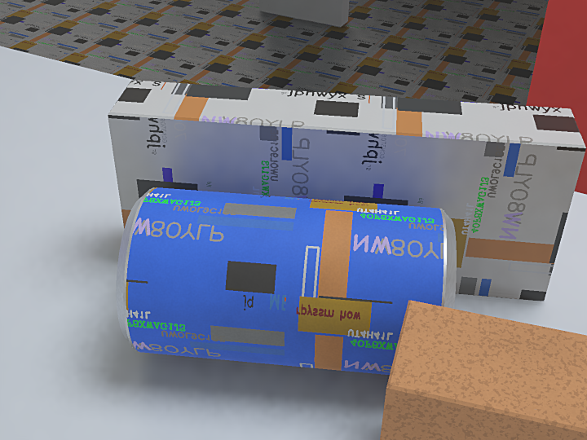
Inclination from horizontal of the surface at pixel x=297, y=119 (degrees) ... 0°
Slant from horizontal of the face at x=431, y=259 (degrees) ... 30°
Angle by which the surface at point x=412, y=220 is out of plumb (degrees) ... 88°
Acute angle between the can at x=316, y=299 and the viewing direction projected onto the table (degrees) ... 84°
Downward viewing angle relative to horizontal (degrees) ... 36°
